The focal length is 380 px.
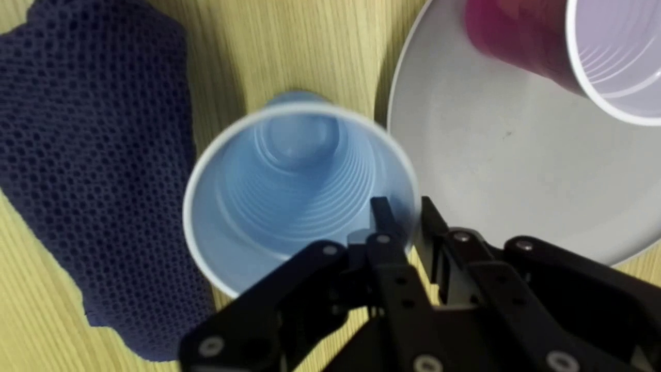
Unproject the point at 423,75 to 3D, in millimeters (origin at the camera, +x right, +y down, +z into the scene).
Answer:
(58, -69, 244)

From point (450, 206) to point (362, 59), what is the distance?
126 mm

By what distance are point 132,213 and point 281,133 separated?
0.314 ft

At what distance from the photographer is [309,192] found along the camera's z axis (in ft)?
0.752

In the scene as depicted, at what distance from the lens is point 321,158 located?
24.7 centimetres

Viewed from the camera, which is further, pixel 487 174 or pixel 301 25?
pixel 487 174

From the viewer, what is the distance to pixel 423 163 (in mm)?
269

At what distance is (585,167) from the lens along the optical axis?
0.282m

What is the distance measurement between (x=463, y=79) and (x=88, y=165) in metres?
0.224

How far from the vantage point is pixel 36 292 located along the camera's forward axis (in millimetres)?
283

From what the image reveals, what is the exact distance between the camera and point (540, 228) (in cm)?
29.8

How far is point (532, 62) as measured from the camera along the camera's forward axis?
6.41 inches

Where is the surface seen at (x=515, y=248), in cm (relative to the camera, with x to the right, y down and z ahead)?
(5.8, 2.1, 12.0)

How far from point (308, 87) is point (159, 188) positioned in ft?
0.362

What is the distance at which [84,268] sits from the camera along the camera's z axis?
0.640 feet

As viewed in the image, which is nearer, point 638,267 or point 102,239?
point 102,239

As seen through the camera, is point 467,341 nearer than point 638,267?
Yes
